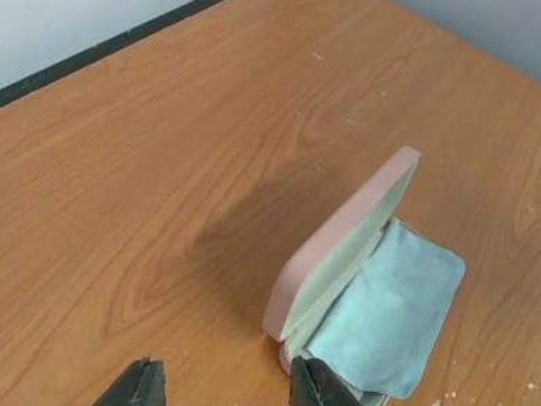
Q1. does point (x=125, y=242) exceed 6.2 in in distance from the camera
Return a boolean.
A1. True

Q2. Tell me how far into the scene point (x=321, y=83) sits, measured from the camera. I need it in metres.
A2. 0.569 m.

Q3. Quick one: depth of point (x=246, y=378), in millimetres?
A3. 337 mm.

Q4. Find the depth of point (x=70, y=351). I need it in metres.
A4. 0.313 m.

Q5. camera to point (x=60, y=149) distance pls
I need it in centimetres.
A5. 40.9 cm.

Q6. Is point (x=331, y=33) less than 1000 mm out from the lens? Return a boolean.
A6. True

